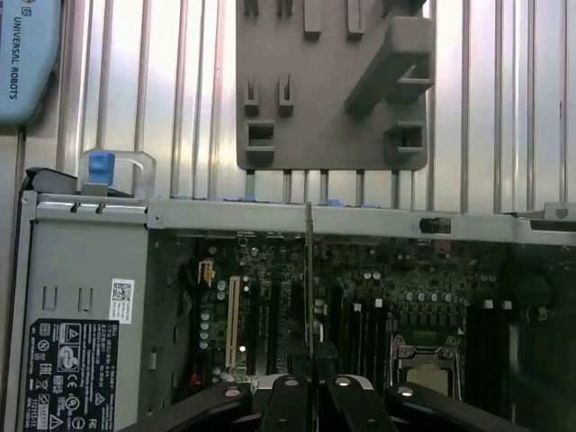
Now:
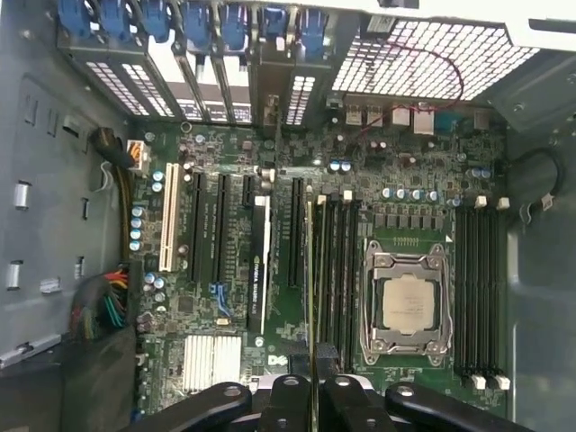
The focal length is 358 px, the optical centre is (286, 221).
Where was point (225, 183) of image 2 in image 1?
[277, 291]
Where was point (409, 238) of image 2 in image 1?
[428, 332]
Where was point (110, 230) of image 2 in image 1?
[186, 336]
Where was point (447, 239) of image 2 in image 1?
[459, 332]
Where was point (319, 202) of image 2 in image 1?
[355, 309]
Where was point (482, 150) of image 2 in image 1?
[490, 256]
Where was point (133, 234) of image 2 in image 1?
[202, 335]
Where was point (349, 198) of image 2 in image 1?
[380, 305]
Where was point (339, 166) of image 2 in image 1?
[371, 275]
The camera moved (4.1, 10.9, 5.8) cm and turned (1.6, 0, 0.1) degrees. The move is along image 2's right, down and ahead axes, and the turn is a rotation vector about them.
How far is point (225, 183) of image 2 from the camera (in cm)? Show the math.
In image 1: (277, 291)
Lens distortion: small
Corrected for the turn = (277, 291) rotated by (-1.6, 0, -0.1) degrees = (277, 301)
Disparity in y = 301 - 183 = 118 px
Pixels from centre = 301 - 221 = 80 px
Depth = (focal length * move down - pixels from centre * move ahead) / disparity = (358 * 10.9 - 80 * 5.8) / 118 = (3902.2 - 464) / 118 = 3438.2 / 118 = 29.1 cm
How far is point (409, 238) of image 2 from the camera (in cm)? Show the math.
In image 1: (428, 332)
Lens distortion: small
Corrected for the turn = (428, 332) rotated by (-1.6, 0, -0.1) degrees = (429, 343)
Disparity in y = 343 - 238 = 105 px
Pixels from centre = 343 - 221 = 122 px
Depth = (focal length * move down - pixels from centre * move ahead) / disparity = (358 * 10.9 - 122 * 5.8) / 105 = (3902.2 - 707.6) / 105 = 3194.6 / 105 = 30.4 cm
